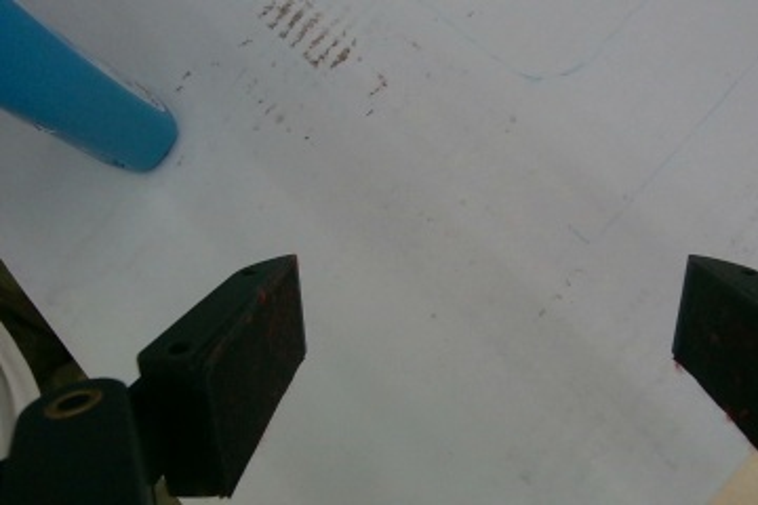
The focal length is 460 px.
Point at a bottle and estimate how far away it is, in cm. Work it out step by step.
Location: (72, 99)
Endpoints: (47, 131), (94, 63)
Apparent size = √((94 - 47)² + (131 - 63)²) = 83 px
Real size ≈ 3.7 cm
Depth = focal length × real size / apparent size = 460 × 3.7 / 83 = 20.5 cm
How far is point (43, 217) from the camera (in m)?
0.26
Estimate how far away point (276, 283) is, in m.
0.09
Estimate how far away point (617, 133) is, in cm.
23.7
